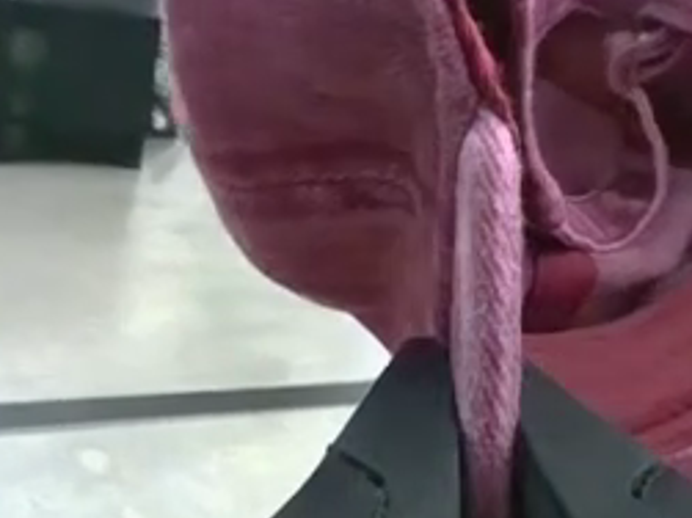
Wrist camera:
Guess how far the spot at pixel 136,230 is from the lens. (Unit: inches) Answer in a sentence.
Measured from the camera, the spot at pixel 136,230 is 104.5 inches away.
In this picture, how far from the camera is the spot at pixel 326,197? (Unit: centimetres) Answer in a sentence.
The spot at pixel 326,197 appears at a camera distance of 12.8 centimetres.
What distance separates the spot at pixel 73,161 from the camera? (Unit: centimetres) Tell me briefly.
The depth of the spot at pixel 73,161 is 288.8 centimetres.
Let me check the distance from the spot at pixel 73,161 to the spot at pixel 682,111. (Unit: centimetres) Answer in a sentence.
As the crow flies, the spot at pixel 73,161 to the spot at pixel 682,111 is 288.0 centimetres.
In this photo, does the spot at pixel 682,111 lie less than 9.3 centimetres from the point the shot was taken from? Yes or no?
No
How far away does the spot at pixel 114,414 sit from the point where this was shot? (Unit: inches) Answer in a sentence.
In this image, the depth of the spot at pixel 114,414 is roughly 77.5 inches.
